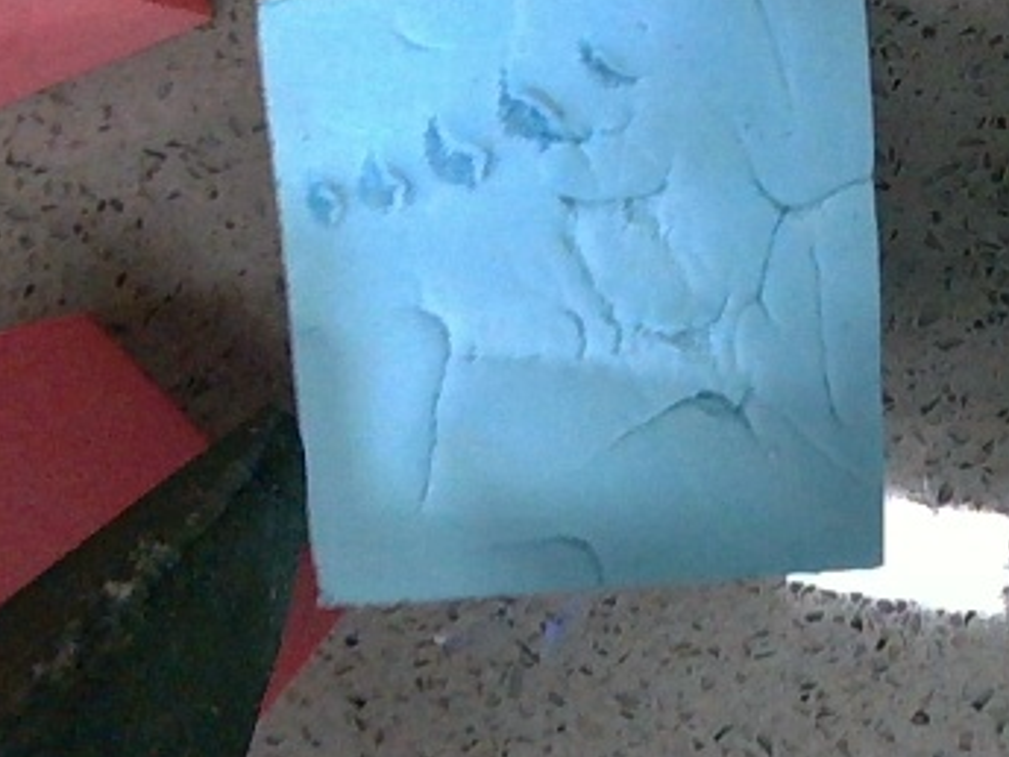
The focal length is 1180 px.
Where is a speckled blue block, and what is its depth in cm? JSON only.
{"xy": [573, 192], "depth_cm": 10.8}
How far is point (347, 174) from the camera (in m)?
0.11
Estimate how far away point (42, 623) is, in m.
0.07
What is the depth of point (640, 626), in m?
0.17
